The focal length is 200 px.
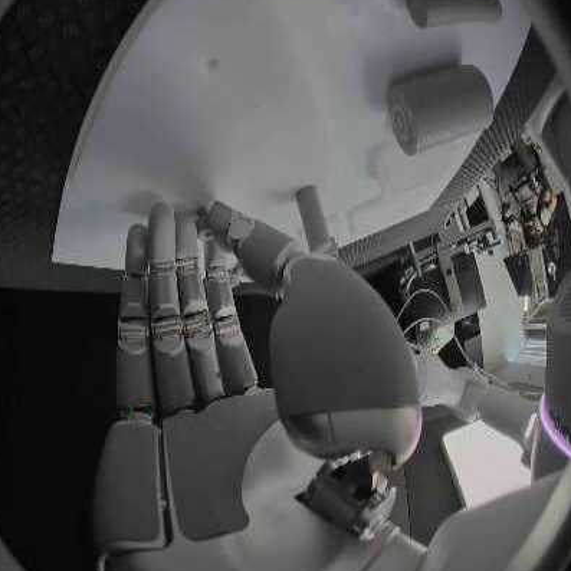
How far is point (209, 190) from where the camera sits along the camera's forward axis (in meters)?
0.10

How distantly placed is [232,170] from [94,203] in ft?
0.27

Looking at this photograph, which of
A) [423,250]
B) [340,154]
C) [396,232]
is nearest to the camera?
[340,154]

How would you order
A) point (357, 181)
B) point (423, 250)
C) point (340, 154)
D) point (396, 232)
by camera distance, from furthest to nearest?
point (423, 250) > point (396, 232) > point (357, 181) > point (340, 154)

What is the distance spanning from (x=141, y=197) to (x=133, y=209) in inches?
0.50

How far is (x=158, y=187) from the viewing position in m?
0.08

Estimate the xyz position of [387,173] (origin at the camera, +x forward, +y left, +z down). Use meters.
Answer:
(0.161, -0.100, -0.084)

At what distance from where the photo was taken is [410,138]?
0.262 feet

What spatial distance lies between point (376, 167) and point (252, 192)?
111 millimetres

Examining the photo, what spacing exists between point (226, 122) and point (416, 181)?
220mm

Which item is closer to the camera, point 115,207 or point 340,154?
point 115,207

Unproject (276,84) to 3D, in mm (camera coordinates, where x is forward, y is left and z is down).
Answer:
(62, 1, -66)

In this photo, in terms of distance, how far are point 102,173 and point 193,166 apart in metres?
0.05

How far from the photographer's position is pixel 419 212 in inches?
12.41

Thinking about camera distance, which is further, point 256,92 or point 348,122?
point 348,122

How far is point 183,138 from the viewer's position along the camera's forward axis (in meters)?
0.07

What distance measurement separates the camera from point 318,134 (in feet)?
0.32

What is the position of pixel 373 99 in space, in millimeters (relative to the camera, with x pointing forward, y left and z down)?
(85, -53, -83)

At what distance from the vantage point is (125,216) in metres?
0.09

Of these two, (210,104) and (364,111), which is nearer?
(210,104)

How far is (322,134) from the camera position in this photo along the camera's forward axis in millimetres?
98

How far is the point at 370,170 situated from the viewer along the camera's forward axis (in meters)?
0.15

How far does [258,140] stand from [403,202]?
0.24 meters
